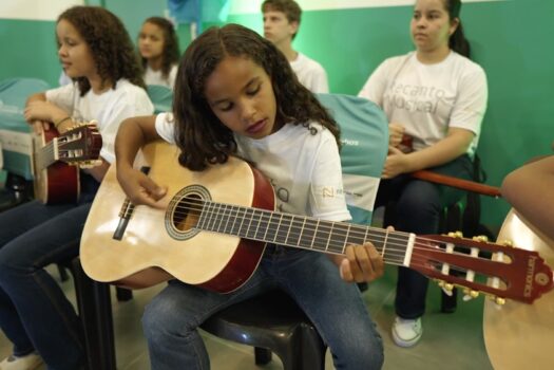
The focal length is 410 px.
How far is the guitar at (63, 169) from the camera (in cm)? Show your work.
Endpoints: (53, 127), (53, 204)
Physical span ≈ 26.8 cm
Span in pixels = 204 − 127 = 77 px
Depth = focal length × physical span / span in pixels = 410 × 26.8 / 77 = 142.7 cm
